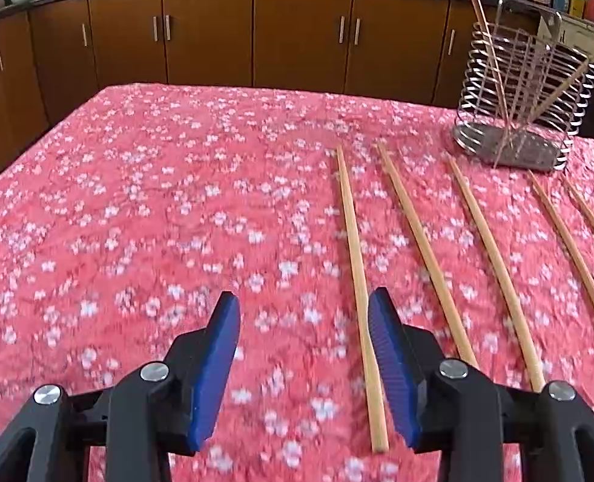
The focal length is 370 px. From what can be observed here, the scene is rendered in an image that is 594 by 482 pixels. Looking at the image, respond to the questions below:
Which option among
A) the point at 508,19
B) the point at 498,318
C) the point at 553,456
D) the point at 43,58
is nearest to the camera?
the point at 553,456

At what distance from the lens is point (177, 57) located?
135.4cm

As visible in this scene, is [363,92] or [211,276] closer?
[211,276]

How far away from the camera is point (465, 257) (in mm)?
237

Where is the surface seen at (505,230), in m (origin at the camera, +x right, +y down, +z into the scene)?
(0.163, -0.005, 0.260)

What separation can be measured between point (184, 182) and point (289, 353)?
0.17 metres

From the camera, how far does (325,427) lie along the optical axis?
153 mm

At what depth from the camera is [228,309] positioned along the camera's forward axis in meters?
0.11

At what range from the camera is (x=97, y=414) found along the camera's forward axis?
7.0 centimetres

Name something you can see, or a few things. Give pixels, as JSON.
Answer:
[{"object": "wire chopstick holder", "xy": [524, 96]}]

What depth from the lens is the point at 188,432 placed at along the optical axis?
0.07 metres

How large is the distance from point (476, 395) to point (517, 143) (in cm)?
33.8

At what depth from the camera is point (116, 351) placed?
0.17 meters

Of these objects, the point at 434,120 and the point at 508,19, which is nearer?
the point at 434,120

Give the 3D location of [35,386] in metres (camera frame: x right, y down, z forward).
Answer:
(-0.134, 0.079, 0.147)

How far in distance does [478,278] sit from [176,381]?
0.20 m

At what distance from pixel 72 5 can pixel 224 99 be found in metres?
1.46

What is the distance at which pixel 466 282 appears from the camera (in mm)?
221
